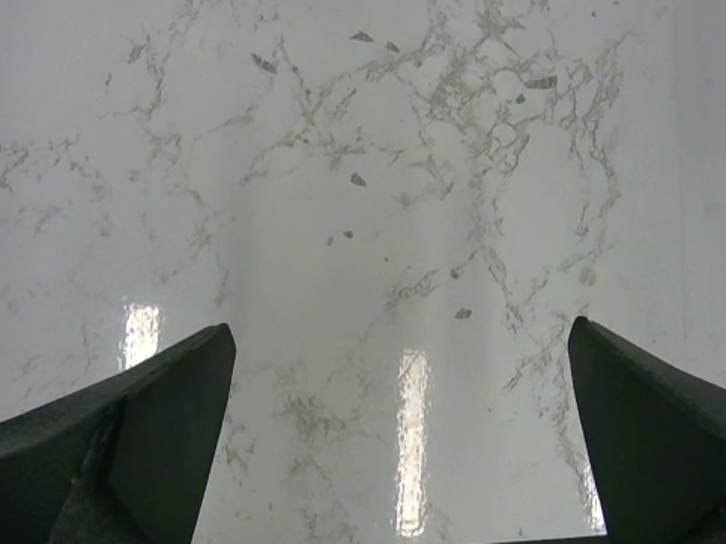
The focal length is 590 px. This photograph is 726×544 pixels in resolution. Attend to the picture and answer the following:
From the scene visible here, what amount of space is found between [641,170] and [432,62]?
0.17m

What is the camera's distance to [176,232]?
0.33m

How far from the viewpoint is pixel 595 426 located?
127 millimetres

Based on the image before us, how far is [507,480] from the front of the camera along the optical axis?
0.36m

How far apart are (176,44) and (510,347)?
26.9cm

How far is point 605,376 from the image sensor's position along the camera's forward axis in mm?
121

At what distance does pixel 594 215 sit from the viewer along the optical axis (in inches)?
15.35

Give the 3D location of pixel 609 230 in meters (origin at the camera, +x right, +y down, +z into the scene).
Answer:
(0.169, -0.028, 0.391)

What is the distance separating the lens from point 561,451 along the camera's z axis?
369mm

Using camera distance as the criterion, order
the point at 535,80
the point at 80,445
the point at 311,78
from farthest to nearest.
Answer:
the point at 535,80
the point at 311,78
the point at 80,445

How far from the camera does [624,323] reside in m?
0.39

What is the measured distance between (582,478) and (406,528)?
12.0 cm

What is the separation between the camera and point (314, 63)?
358 mm

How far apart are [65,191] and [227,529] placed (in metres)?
0.20

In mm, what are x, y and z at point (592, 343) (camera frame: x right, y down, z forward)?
(52, 16, 129)

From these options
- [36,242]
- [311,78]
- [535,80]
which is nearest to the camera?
[36,242]

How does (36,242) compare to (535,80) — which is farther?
(535,80)

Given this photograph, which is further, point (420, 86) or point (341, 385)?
point (420, 86)

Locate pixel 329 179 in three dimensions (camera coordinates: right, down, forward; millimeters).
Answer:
(-19, -55, 353)

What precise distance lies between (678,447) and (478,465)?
285mm

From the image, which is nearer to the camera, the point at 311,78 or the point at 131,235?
the point at 131,235

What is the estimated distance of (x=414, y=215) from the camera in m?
0.36

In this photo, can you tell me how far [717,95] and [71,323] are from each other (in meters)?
0.46
